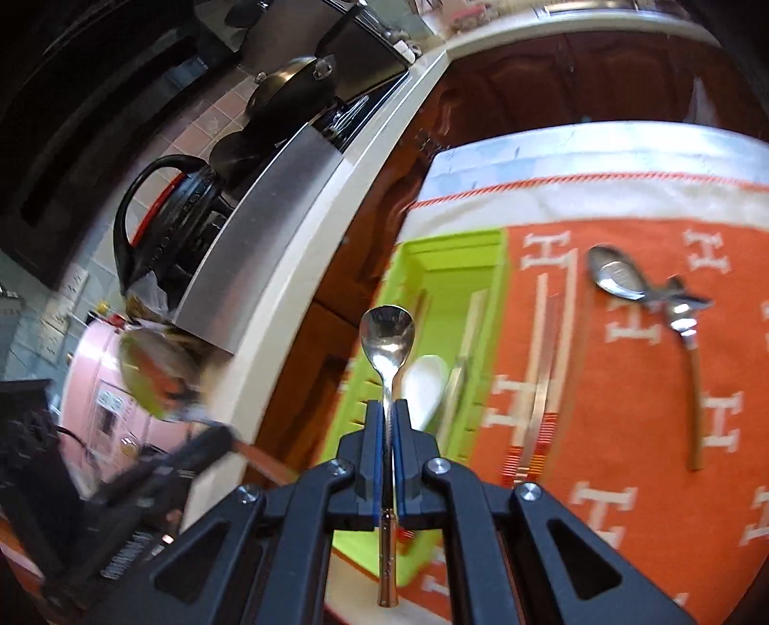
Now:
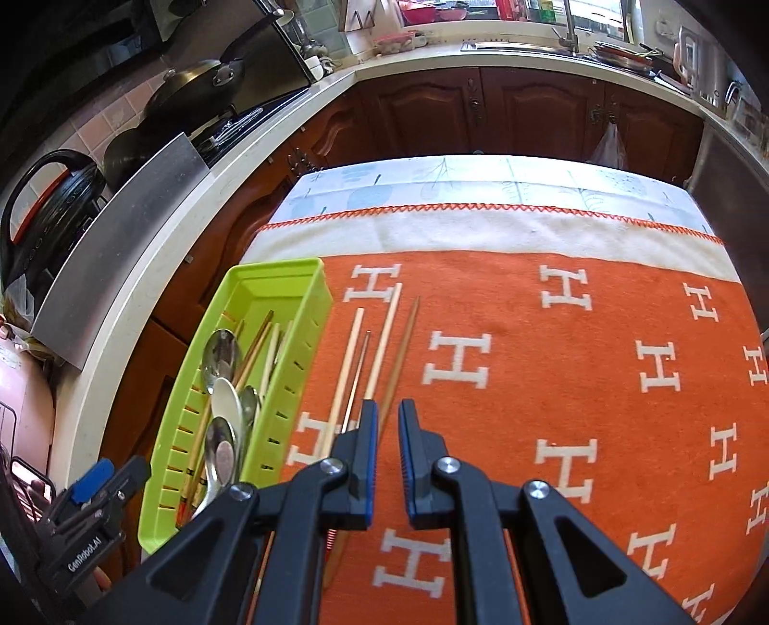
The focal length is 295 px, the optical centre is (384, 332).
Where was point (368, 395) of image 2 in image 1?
[563, 355]
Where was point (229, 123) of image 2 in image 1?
[339, 113]
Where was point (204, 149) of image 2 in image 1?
[327, 138]
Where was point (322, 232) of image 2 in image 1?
[480, 206]
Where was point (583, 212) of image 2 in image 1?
[706, 177]
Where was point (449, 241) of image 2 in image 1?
[604, 209]
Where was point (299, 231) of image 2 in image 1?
[455, 206]
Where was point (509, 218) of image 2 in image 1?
[648, 185]
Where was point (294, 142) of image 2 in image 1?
[417, 123]
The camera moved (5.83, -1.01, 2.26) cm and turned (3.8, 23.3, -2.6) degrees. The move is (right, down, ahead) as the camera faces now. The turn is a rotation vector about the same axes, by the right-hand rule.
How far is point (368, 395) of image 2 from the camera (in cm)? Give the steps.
In image 1: (563, 355)
Lens distortion: too large to triangulate
Depth: about 21.2 cm
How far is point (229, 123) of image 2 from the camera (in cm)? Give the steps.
In image 1: (339, 113)
Lens distortion: too large to triangulate
Depth: about 50.3 cm
